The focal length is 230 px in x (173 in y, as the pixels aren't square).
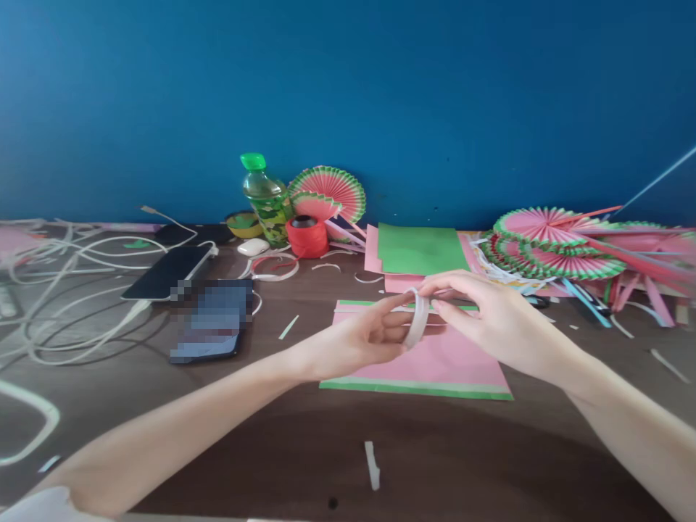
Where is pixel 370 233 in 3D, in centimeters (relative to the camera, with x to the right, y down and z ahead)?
(4.5, -7.1, 43.5)

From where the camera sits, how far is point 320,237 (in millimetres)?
409

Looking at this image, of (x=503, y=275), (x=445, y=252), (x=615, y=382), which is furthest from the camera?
(x=445, y=252)

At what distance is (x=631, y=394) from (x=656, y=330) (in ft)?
0.994

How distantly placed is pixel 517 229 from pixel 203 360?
0.523 m

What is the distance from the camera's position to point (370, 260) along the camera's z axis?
38.5cm

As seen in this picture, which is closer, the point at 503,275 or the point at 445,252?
the point at 503,275

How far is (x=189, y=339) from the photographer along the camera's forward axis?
1.001 feet

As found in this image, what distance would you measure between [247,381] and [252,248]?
1.084ft

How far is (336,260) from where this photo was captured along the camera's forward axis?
432mm

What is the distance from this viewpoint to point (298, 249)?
1.364 feet

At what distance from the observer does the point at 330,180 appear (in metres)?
0.391

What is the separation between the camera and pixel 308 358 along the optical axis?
174 millimetres

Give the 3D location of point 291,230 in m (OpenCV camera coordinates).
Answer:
(-0.093, -0.069, 0.394)

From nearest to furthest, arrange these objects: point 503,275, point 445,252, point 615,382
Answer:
point 615,382 → point 503,275 → point 445,252

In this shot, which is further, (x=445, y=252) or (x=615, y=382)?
(x=445, y=252)

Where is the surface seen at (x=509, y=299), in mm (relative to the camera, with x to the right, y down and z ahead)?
(115, 36, 157)

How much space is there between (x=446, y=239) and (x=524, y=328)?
1.117 feet

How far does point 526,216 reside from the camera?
39.7cm

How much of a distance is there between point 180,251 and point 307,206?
25.3 cm

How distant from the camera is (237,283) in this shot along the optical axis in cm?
38.5

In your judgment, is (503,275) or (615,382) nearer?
(615,382)

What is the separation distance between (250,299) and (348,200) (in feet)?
0.889
